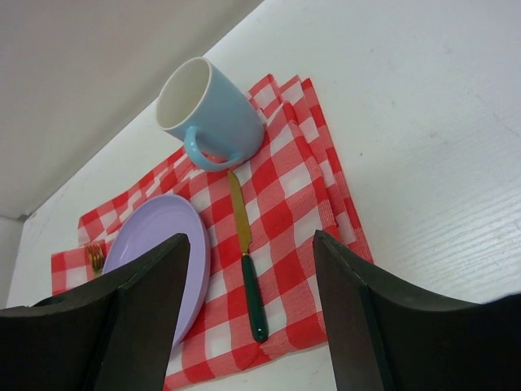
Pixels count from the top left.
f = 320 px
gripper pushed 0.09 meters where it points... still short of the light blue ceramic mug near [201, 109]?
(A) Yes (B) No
(A) Yes
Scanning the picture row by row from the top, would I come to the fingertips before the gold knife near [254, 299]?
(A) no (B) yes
(B) yes
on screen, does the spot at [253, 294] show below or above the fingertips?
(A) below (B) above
(A) below
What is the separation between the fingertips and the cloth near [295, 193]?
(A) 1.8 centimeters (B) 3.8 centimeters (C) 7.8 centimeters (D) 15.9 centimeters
(D) 15.9 centimeters
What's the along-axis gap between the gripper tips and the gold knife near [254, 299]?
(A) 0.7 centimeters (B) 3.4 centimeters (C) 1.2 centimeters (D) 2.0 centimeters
(B) 3.4 centimeters
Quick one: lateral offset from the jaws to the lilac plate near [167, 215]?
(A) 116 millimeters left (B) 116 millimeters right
(A) 116 millimeters left
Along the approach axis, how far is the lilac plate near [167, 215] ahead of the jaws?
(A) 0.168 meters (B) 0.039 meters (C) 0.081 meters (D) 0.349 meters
(A) 0.168 meters
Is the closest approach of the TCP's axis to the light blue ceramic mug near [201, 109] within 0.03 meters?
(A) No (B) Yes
(A) No
